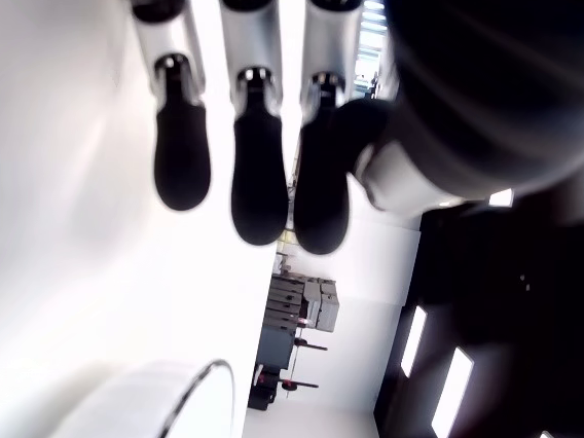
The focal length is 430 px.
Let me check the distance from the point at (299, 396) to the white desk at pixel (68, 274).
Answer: Approx. 358 cm
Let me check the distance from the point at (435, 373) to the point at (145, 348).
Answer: Approx. 304 cm
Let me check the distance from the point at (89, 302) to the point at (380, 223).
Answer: Approx. 316 cm
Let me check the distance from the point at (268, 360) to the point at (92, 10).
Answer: Approx. 263 cm
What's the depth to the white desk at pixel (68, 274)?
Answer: Approx. 7 cm
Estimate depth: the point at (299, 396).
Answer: Approx. 334 cm
